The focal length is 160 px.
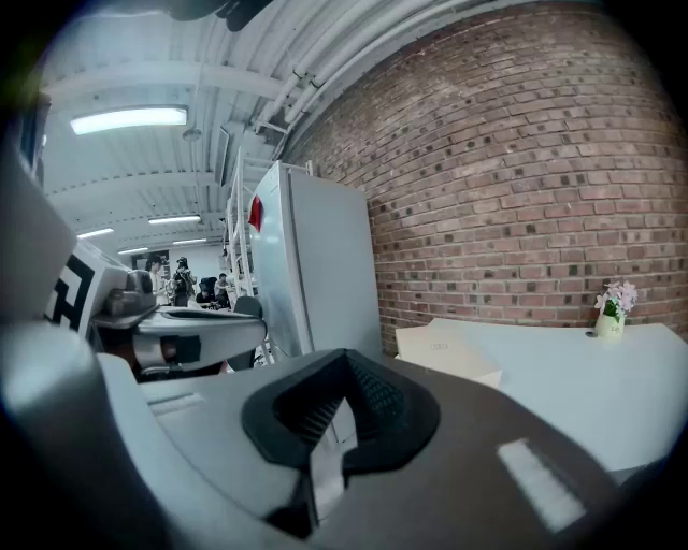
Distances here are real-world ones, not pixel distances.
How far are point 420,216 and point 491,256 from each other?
38.2 centimetres

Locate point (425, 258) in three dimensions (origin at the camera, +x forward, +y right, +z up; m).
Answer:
(0.774, 0.405, 0.067)

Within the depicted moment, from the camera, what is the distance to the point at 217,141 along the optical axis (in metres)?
1.356

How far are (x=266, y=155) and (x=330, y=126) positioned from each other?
1049mm

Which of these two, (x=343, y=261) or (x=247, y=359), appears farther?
(x=343, y=261)

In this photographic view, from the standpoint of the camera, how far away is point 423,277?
2.614 feet

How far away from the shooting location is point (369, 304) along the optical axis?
896 mm

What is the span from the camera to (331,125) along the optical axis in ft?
3.575

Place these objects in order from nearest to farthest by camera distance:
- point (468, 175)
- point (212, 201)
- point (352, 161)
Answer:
point (468, 175) < point (352, 161) < point (212, 201)

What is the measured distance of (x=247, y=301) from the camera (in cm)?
69.0

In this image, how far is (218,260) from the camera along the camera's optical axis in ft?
13.689

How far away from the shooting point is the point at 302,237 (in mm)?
612

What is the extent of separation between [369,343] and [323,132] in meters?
1.723

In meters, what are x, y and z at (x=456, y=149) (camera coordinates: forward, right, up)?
(0.554, 0.511, 0.562)

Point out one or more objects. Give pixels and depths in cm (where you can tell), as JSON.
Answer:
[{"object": "folder", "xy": [446, 355], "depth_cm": 38.3}, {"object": "desk", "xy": [582, 393]}]

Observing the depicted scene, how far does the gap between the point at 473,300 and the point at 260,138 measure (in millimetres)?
2342

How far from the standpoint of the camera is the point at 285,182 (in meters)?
0.543
